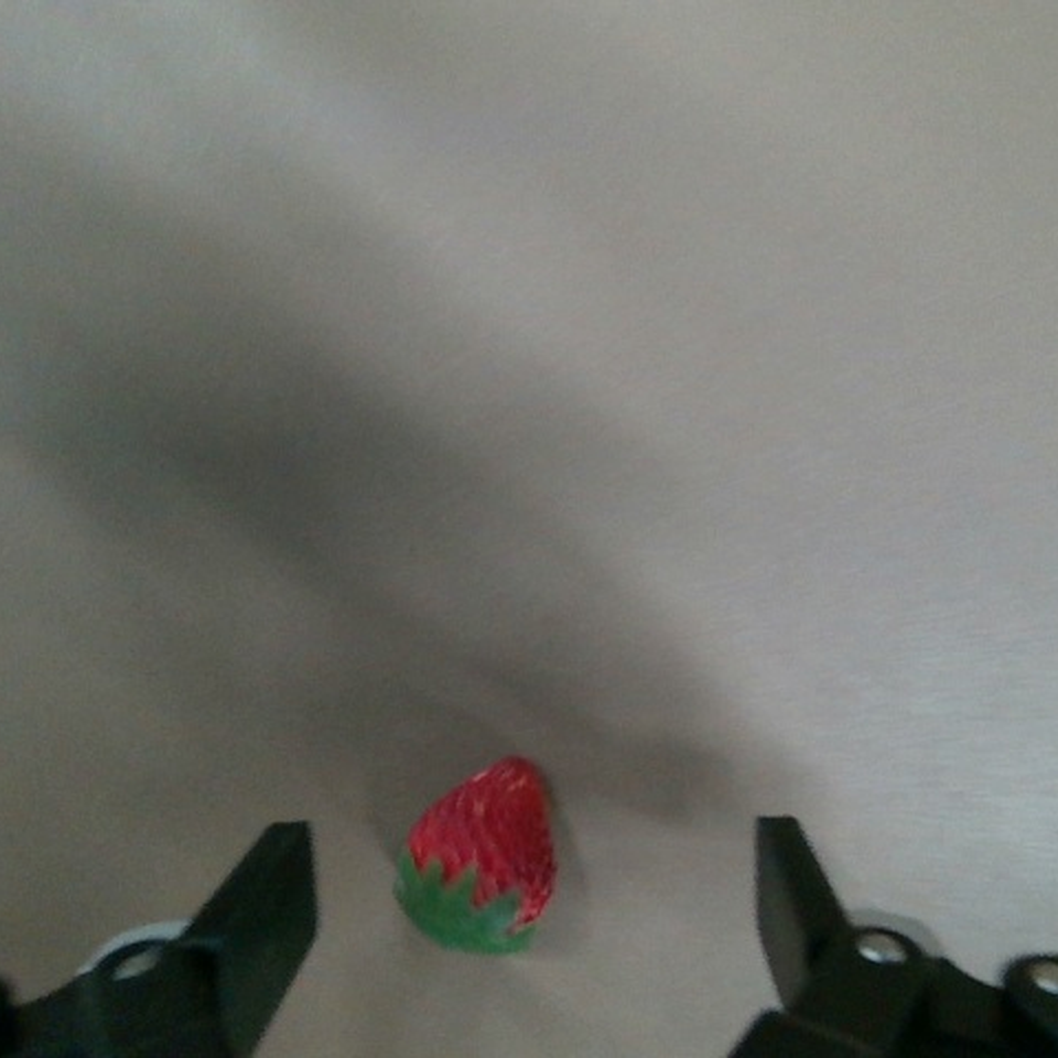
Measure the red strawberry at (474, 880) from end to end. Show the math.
Real size ≈ 3.2 cm
Endpoints: (474, 776), (474, 951)
Apparent size = 951 - 776 = 175 px
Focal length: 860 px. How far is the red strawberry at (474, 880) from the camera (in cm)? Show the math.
Distance from the camera = focal length * real size / apparent size = 860 * 3.2 / 175 = 15.7 cm
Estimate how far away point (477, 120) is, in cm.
18.7
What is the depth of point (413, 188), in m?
0.187
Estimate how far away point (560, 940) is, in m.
0.172
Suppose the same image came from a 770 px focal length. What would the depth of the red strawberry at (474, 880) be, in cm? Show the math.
Distance from the camera = focal length * real size / apparent size = 770 * 3.2 / 175 = 14.1 cm
